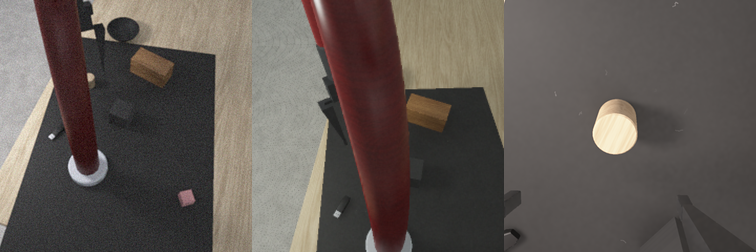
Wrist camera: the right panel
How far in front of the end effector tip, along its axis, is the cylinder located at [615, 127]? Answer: roughly 2.7 centimeters
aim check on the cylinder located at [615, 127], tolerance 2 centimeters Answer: no
